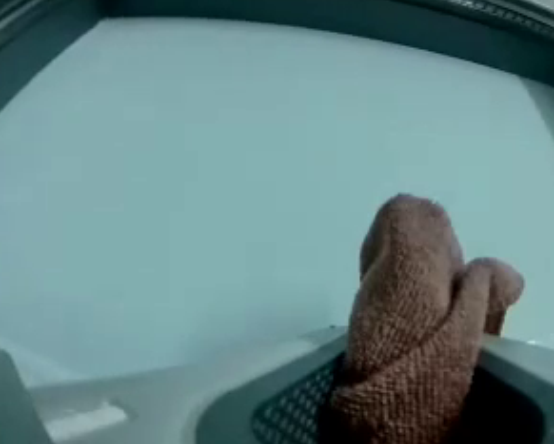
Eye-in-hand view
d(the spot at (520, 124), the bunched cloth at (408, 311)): 29.9 centimetres
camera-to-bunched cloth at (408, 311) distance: 7.4 centimetres
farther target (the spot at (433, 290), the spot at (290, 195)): The spot at (290, 195)
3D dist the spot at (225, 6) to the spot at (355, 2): 17.6 centimetres
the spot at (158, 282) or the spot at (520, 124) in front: The spot at (158, 282)
